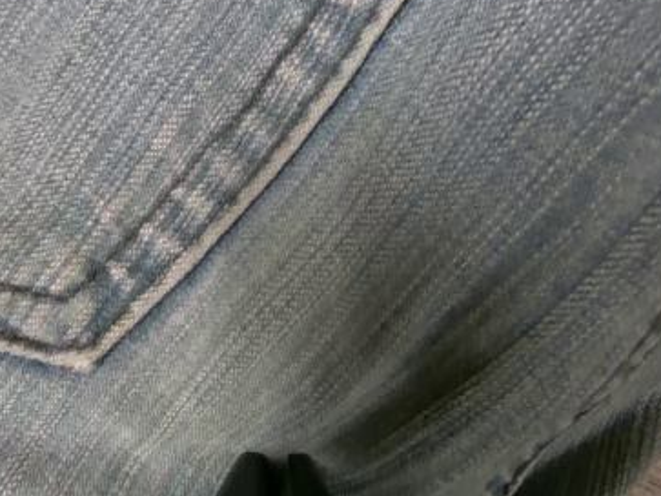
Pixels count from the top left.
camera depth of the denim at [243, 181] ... 81 millimeters
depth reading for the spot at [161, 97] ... 79 millimeters
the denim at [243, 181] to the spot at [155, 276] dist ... 18 millimeters
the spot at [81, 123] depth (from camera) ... 79 millimeters
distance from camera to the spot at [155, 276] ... 82 millimeters
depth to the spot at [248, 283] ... 84 millimeters
